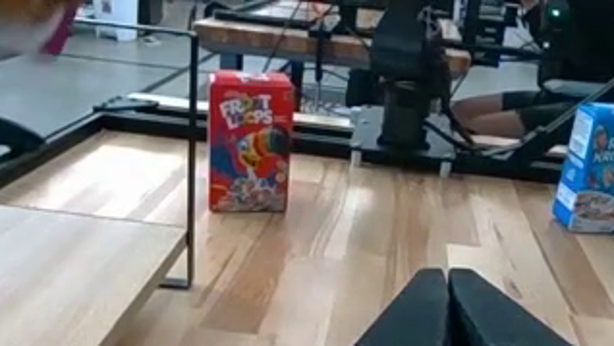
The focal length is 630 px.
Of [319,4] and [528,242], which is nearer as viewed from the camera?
[528,242]

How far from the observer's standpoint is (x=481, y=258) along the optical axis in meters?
0.537

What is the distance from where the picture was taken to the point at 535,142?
0.728m

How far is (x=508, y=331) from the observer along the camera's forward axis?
0.250 ft

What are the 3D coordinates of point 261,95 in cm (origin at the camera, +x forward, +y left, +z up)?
(56.3, 3.7, 6.7)

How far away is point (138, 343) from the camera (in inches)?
15.83

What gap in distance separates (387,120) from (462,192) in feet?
0.426

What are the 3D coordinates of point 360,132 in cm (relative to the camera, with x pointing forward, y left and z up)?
(79.6, -7.0, 5.1)

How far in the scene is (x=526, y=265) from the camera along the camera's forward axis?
524 mm

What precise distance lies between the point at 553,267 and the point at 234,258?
0.272 metres

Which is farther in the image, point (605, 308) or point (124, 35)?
point (124, 35)

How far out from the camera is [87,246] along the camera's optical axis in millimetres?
425

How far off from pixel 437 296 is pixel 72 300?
0.315 metres

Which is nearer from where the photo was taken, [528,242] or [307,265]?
[307,265]

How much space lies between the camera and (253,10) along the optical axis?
2.190 meters

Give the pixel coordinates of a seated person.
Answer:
[595, 2]

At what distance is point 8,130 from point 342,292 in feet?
1.300

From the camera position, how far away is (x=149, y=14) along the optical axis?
519.5 cm
